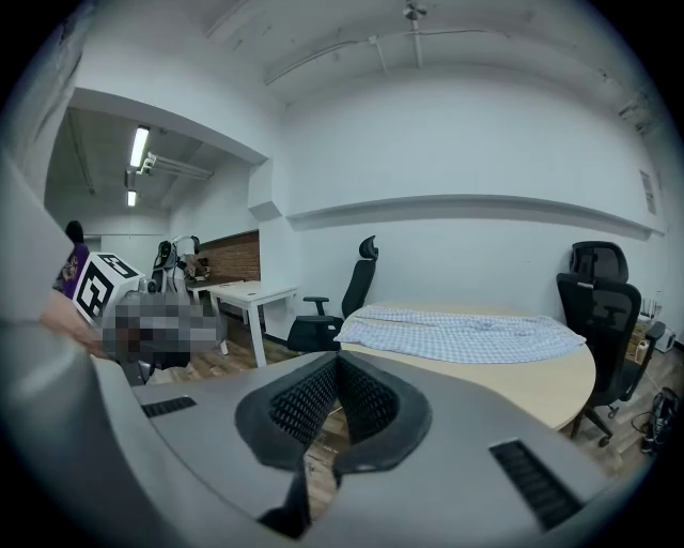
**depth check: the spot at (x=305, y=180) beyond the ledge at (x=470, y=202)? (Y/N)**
Y

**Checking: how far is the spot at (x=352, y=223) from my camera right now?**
~1.49 m

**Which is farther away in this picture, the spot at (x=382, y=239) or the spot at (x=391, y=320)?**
The spot at (x=382, y=239)

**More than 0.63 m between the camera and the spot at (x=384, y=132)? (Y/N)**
Y

